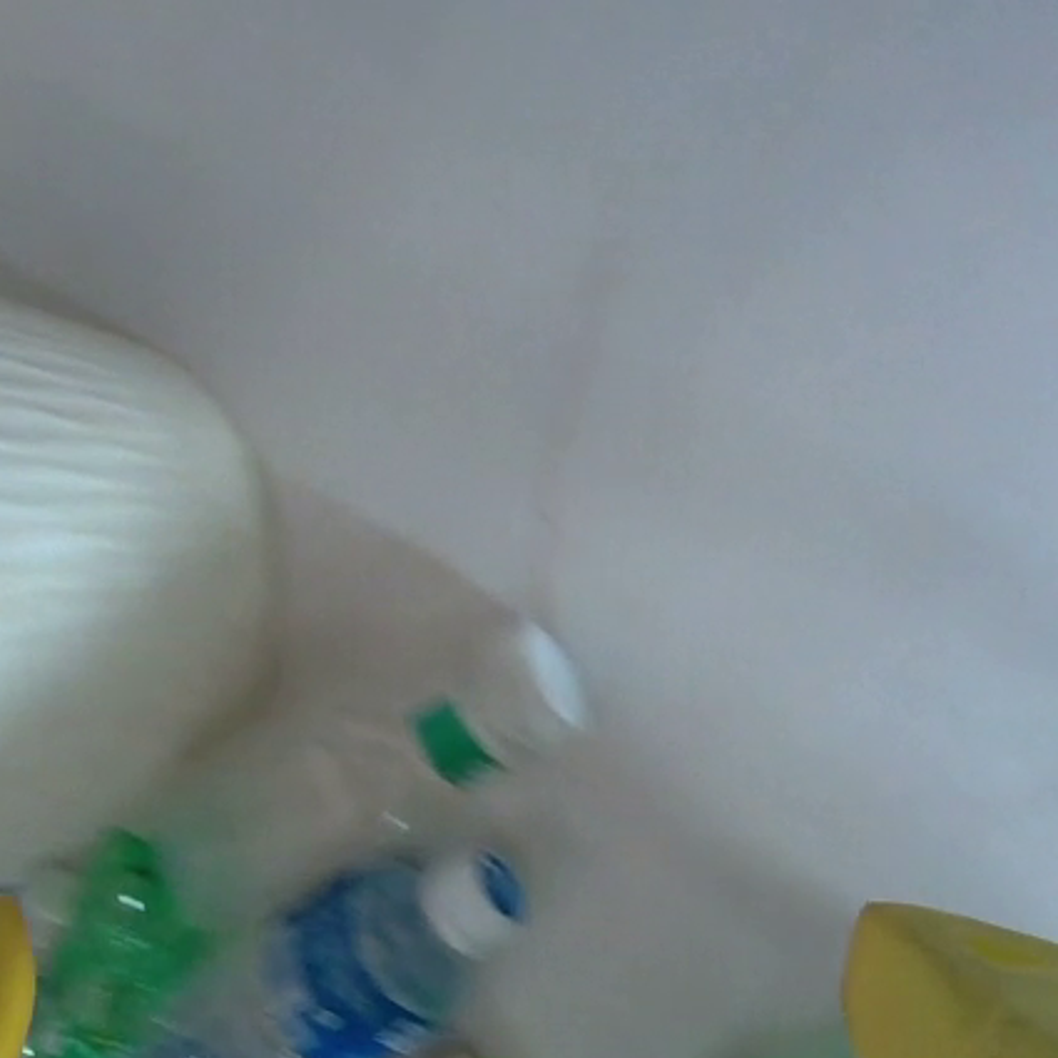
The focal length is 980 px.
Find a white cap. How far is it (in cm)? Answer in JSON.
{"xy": [471, 894], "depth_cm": 32.3}
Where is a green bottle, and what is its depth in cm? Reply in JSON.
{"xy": [128, 952], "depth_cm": 38.5}
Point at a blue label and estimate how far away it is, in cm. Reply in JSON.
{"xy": [344, 1021], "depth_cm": 32.7}
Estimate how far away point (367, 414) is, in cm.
37.2
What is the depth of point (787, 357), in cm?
30.0
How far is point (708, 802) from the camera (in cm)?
32.4
